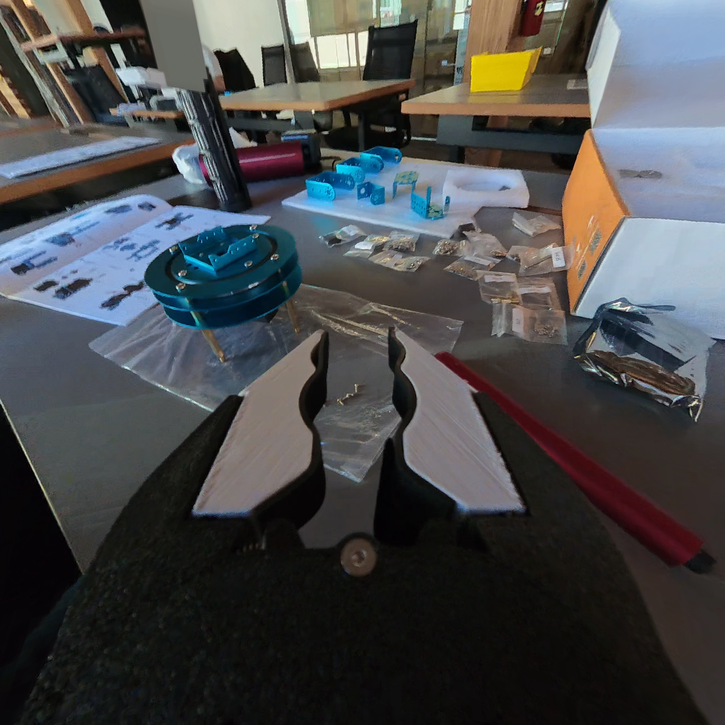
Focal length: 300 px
Query: Tell me by how much pixel (693, 461) is farther from the camera than pixel (251, 469). Roughly is fine.
Result: That's about 4 inches.
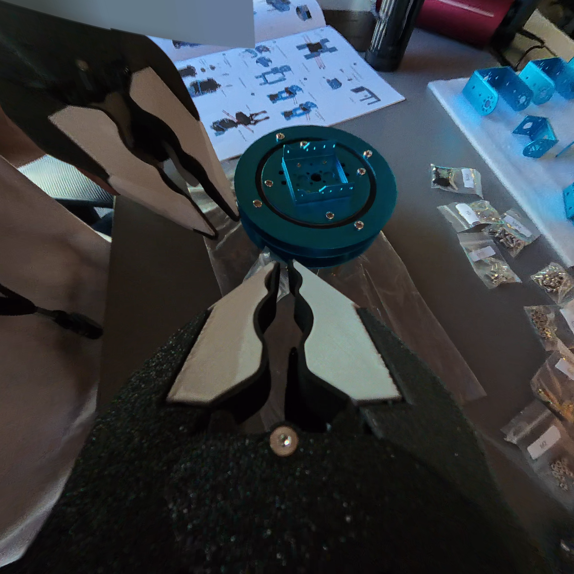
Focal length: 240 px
Query: Tell me by how much pixel (21, 152) is farther from the camera than pixel (292, 188). Roughly is fine.
Result: That's about 2 inches.
